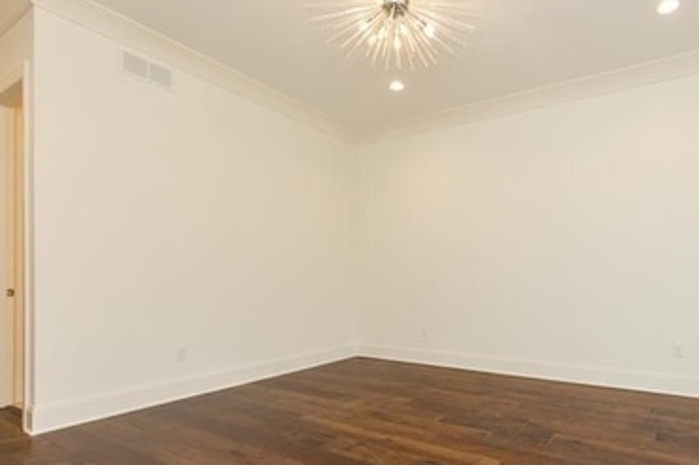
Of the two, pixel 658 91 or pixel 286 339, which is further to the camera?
pixel 286 339

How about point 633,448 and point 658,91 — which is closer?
point 633,448

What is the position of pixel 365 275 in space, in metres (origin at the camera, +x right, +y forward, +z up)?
(0.30, 5.34, -0.58)

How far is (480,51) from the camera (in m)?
3.41

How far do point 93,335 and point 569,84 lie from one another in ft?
14.5

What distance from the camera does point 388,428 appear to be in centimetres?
261

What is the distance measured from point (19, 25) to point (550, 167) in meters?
4.14

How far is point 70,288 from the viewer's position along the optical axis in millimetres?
3307

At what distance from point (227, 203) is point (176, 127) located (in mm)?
700

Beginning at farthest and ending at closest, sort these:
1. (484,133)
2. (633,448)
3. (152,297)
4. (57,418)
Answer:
(484,133) → (152,297) → (57,418) → (633,448)

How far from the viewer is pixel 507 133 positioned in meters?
4.19

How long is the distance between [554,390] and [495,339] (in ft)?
3.06

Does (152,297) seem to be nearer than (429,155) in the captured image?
Yes

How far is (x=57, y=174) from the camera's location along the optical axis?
336 cm

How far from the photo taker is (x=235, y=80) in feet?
14.3

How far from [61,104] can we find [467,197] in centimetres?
334

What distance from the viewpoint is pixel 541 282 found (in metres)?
3.73

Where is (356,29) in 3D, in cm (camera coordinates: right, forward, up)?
(14, 346, 151)

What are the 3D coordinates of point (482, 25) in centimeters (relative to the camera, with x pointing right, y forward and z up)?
(103, 308, 149)

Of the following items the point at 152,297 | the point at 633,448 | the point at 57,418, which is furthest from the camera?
the point at 152,297

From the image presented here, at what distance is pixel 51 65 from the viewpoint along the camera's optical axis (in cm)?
345

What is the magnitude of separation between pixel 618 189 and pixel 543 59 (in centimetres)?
132

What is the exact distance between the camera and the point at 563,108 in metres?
3.78
